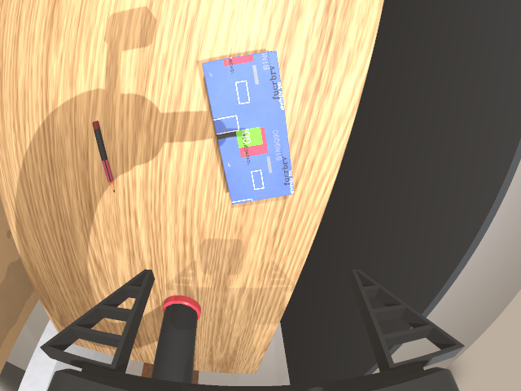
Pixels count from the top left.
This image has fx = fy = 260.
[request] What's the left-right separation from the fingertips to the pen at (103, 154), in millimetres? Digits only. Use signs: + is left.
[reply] +240
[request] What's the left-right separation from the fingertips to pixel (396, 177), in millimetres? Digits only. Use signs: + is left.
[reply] -264
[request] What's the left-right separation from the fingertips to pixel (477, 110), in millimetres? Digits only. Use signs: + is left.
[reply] -303
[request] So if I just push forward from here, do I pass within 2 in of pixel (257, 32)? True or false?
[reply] false
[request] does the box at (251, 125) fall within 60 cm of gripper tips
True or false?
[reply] true
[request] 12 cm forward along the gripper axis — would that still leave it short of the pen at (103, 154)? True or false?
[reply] true
